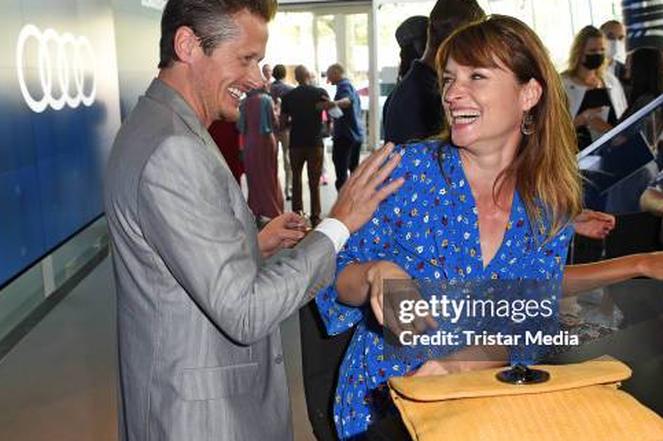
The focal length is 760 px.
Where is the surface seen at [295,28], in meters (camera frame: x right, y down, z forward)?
(-0.68, -3.64, 14.41)

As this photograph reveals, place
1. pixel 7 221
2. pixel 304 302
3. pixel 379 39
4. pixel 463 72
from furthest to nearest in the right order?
pixel 379 39 > pixel 7 221 > pixel 463 72 > pixel 304 302

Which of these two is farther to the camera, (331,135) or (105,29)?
(331,135)

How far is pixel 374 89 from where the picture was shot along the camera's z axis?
15.2m

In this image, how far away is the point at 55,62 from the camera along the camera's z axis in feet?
17.6

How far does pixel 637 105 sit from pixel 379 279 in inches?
169

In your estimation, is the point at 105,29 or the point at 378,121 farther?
the point at 378,121

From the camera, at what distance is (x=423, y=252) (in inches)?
66.1

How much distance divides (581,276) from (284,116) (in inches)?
284

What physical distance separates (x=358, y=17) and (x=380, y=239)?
13029 mm

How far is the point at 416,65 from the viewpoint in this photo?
3413 millimetres

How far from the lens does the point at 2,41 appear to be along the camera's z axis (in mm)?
4408

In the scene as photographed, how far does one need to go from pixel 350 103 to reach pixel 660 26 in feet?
12.0

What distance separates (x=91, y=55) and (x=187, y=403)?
214 inches

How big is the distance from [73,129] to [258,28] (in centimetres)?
466

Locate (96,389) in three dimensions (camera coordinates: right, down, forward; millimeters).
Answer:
(-1235, 888, 3949)

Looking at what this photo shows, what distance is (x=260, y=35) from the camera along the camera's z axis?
149 cm

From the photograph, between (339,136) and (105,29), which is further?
(339,136)

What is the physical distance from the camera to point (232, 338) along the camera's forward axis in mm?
1314

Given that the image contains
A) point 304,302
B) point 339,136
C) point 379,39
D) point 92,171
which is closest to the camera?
point 304,302

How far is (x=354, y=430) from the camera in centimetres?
161

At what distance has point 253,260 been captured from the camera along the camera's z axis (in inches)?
51.7

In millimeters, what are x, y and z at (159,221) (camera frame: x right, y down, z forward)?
(-284, 2, 1247)
